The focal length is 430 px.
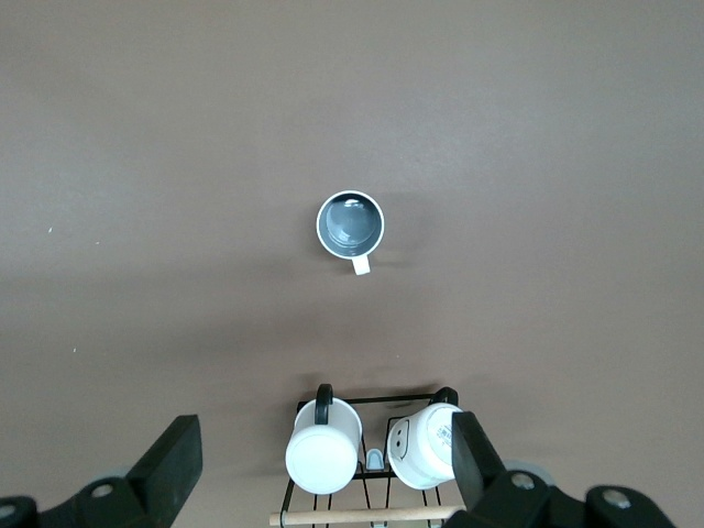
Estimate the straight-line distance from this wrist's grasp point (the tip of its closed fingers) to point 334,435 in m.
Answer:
0.379

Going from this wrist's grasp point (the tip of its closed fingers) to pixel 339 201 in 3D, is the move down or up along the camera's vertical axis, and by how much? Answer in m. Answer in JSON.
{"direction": "up", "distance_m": 0.149}

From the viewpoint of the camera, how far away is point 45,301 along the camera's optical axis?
0.643 m

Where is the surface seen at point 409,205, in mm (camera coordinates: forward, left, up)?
(605, -78, 86)

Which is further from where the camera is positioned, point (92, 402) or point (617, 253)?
point (92, 402)

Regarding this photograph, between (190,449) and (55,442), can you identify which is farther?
(55,442)

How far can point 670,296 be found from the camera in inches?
24.24

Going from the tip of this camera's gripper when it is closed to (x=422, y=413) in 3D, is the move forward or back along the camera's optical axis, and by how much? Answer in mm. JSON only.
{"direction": "forward", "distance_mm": 381}

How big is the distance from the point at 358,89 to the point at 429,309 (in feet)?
1.073

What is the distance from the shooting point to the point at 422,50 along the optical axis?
56.9 centimetres

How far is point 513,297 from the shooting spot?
2.044 feet

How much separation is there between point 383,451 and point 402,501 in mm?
78

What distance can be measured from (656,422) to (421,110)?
59.2cm

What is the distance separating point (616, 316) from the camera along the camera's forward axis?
0.623 metres

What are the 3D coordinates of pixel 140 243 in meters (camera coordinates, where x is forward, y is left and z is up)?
(0.625, 0.316, 0.033)

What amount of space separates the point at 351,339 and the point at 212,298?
21.6cm

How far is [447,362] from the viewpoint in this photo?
643 millimetres

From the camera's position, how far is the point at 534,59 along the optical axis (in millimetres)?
567

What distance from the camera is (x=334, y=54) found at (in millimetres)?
572

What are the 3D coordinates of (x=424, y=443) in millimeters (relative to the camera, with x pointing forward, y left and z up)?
(514, -84, -216)

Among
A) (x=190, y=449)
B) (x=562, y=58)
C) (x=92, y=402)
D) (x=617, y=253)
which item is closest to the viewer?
(x=190, y=449)

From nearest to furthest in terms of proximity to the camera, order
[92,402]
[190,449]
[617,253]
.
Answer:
[190,449] → [617,253] → [92,402]

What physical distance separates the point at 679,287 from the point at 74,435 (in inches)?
37.72

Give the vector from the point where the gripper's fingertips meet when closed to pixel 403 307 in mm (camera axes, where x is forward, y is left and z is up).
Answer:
(467, -82, -2)

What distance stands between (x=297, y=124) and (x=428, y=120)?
181 millimetres

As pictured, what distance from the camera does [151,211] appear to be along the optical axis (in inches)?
24.26

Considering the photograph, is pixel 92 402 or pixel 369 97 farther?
pixel 92 402
